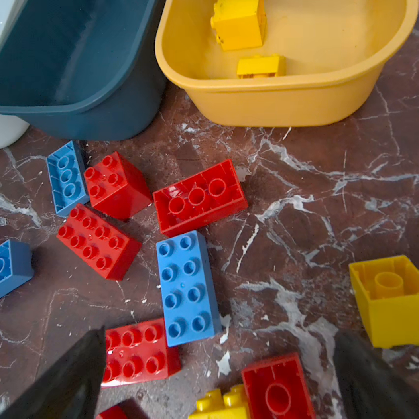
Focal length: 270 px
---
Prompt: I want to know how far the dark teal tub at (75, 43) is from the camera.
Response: ~32.5 centimeters

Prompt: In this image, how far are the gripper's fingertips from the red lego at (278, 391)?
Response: ~7.9 centimeters

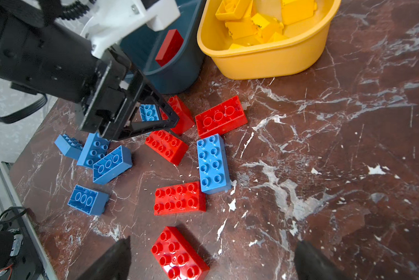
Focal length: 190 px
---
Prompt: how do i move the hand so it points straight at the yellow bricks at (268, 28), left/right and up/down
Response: 8.3 centimeters to the right; 10.1 centimeters up

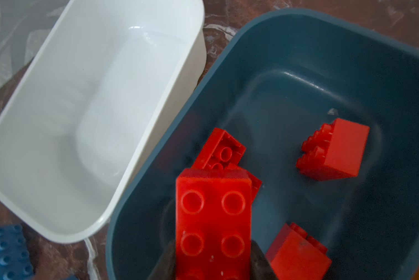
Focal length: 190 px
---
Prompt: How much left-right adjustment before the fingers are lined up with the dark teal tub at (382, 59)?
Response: 12.8 centimeters to the right

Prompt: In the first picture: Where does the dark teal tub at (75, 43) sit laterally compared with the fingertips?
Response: 16.5 centimeters to the left

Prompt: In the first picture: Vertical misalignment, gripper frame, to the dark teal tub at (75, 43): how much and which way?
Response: 8.8 centimeters up

